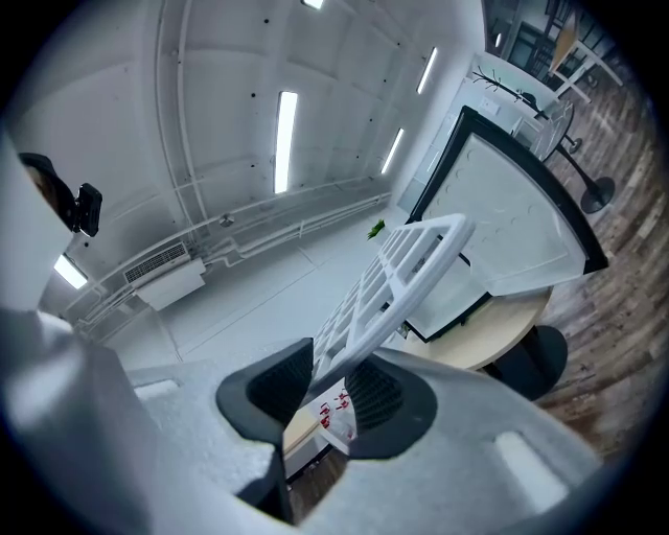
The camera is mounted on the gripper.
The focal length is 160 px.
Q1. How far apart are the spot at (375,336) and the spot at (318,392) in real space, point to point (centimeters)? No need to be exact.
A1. 6

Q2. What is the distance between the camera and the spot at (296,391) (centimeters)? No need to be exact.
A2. 8

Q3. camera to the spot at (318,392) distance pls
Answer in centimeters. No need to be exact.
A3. 9

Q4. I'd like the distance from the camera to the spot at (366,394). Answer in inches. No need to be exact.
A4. 3

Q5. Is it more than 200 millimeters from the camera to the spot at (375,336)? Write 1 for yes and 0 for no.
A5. 0

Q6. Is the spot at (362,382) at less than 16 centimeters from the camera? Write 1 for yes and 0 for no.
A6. 1

